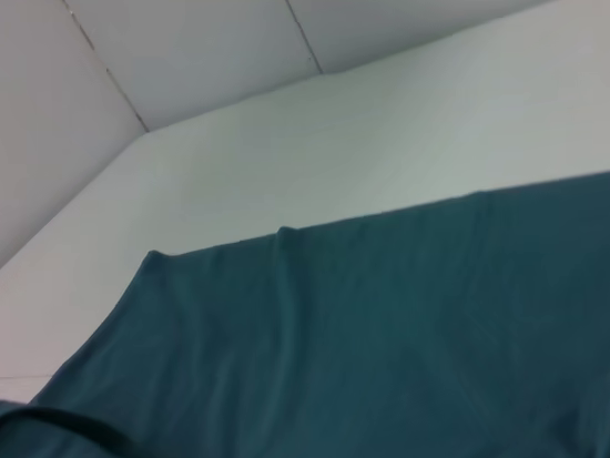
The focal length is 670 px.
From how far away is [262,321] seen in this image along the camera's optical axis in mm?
528

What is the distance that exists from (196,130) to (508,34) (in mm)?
510

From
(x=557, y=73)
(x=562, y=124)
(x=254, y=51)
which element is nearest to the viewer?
(x=562, y=124)

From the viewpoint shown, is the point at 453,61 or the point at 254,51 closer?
the point at 453,61

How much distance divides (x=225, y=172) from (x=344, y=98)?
183mm

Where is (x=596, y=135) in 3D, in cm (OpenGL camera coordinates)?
(22.6, 7.2, -52.2)

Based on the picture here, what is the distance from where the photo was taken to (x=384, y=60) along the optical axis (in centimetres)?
92.7

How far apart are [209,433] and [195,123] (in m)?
0.75

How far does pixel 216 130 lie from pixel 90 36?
0.985 feet

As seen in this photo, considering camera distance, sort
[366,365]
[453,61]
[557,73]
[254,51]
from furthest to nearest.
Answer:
[254,51], [453,61], [557,73], [366,365]

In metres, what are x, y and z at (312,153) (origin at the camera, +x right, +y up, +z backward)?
(0.008, 0.087, -0.768)

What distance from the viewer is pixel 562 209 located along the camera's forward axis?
464mm

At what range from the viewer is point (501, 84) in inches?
26.79

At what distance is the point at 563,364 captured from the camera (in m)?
0.35

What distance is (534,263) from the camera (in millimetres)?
432

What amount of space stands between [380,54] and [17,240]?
0.60 meters

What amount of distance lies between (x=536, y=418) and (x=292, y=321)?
0.21 metres

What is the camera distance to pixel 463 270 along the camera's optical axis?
460 mm

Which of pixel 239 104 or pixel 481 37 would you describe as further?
pixel 239 104

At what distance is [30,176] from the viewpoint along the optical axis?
1043 millimetres

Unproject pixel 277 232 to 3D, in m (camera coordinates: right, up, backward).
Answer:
(-0.026, -0.003, -0.636)

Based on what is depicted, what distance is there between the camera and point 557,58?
67.1 centimetres

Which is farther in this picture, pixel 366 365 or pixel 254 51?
pixel 254 51
